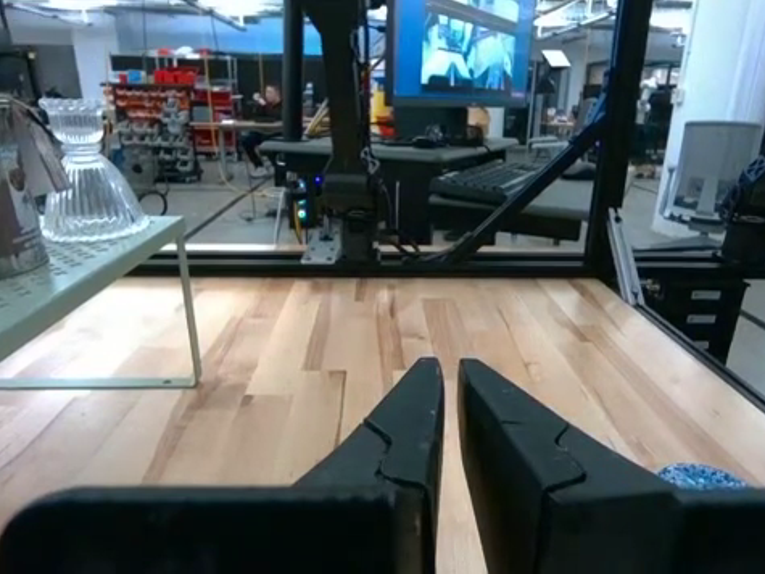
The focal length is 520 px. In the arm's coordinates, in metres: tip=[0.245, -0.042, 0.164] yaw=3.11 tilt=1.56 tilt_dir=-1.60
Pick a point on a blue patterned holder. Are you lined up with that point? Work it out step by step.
Blue patterned holder: pixel (694, 476)
Where the gripper would land if lowered straight down: below the image
Gap right in the image ≈ 0.158 m
Gap up in the image ≈ 0.145 m
Image right, in the arm's axes = (cos(yaw), sin(yaw)) = (cos(3.11), sin(3.11)) = (-1.000, 0.032)
Image up, in the arm's axes = (-sin(yaw), cos(yaw)) = (-0.032, -1.000)
Move = gap right * image right + gap up * image up = 0.158 * (-1.000, 0.032) + 0.145 * (-0.032, -1.000) = (-0.163, -0.140) m
New position = tip + move = (0.245, -0.042) + (-0.163, -0.140) = (0.082, -0.182) m
Length of the move = sqrt((-0.163)^2 + (-0.140)^2) = 0.215 m
Lined up (within 0.02 m)? 0.215 >= 0.02, so no
